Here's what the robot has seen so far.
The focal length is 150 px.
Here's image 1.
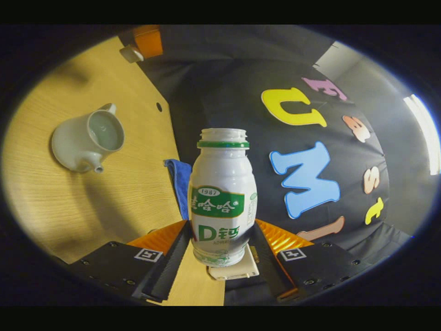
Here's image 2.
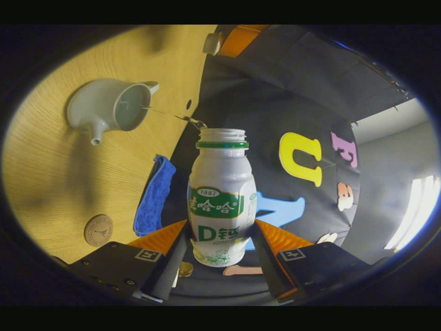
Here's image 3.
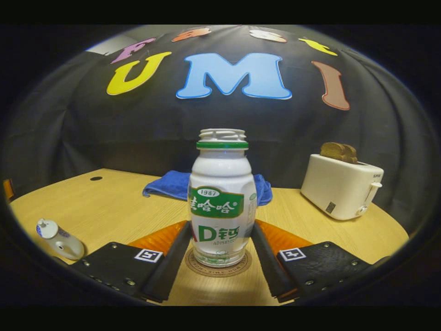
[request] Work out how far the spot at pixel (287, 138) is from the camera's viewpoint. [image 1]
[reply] 0.587 m
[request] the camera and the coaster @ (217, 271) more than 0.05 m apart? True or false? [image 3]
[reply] true
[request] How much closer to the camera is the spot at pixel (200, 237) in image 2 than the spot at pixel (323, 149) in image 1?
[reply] 0.444 m
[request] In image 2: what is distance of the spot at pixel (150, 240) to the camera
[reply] 0.090 m
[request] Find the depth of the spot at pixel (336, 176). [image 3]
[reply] 0.223 m
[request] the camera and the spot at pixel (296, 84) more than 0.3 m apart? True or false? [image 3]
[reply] true
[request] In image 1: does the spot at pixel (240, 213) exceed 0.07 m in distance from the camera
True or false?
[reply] true
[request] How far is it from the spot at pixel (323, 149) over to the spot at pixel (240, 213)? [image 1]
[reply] 0.645 m
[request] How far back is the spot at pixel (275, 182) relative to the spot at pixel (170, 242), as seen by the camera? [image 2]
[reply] 0.515 m
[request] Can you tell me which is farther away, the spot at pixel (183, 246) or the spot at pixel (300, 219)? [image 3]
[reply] the spot at pixel (300, 219)
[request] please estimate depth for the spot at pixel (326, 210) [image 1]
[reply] 0.537 m
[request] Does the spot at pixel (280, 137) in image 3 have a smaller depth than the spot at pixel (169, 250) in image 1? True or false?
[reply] false
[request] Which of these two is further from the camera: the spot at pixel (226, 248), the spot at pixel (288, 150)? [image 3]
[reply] the spot at pixel (288, 150)
